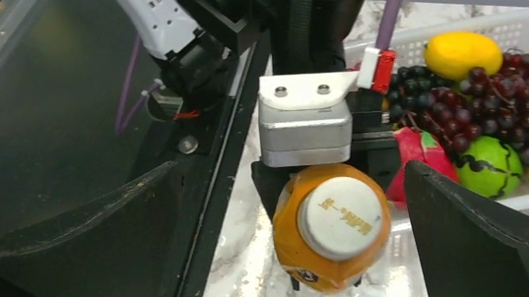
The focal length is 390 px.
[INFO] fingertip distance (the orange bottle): 23 millimeters.
